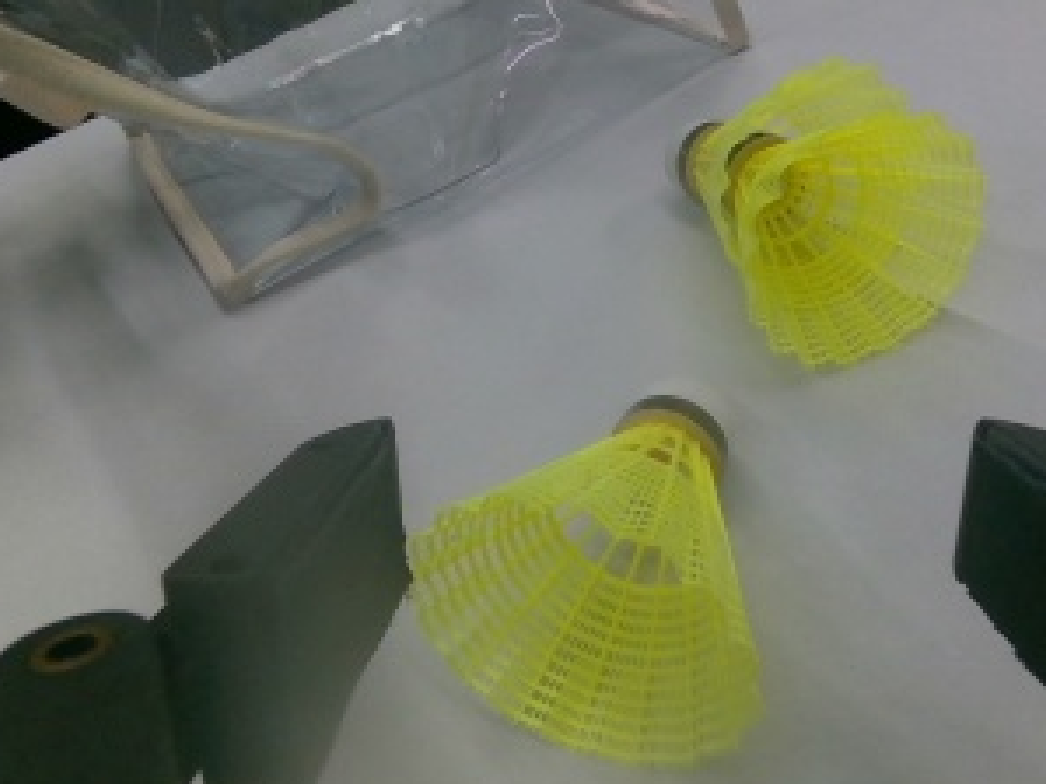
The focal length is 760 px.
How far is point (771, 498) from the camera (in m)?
0.181
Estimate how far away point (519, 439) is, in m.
0.209
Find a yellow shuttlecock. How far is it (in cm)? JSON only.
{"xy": [837, 176], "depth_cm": 21.5}
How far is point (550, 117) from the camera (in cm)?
32.9
